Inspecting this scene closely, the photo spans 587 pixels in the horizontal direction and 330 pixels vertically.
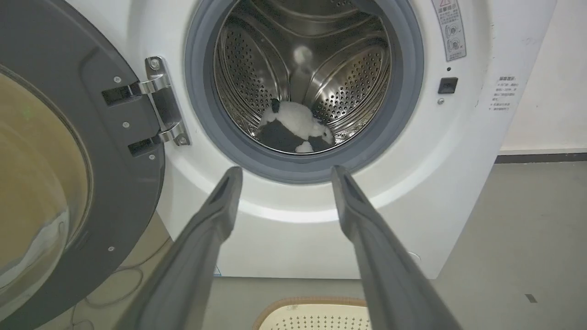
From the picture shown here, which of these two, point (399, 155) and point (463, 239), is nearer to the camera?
point (399, 155)

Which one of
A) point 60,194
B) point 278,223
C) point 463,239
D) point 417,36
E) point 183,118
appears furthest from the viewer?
point 463,239

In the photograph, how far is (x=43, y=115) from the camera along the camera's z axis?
229mm

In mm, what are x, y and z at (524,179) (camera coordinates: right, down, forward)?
(905, 77, 822)

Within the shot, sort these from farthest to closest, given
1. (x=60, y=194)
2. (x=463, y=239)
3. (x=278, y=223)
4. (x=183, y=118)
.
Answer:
(x=463, y=239)
(x=278, y=223)
(x=183, y=118)
(x=60, y=194)

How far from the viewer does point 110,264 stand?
0.344m

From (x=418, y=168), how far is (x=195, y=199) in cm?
40.9

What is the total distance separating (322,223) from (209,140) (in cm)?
26.4

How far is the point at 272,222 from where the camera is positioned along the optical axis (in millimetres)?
451

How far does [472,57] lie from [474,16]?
0.050m

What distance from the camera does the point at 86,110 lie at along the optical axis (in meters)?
0.262

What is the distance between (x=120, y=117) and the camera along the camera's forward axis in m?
0.288

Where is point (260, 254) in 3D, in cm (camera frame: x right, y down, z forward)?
(-6.9, 21.7, 51.4)

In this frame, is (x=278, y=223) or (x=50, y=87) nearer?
(x=50, y=87)

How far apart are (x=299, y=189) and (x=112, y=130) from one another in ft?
0.987

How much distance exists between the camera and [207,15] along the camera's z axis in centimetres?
28.3

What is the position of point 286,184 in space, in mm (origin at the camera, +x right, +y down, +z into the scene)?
(-8, 46, 426)

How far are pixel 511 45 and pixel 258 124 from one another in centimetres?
47.8

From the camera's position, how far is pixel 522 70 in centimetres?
27.1

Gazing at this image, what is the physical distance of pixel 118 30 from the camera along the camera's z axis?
28.3 cm

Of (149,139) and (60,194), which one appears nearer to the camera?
(60,194)

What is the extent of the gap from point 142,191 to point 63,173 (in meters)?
0.110

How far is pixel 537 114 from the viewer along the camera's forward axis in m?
0.801
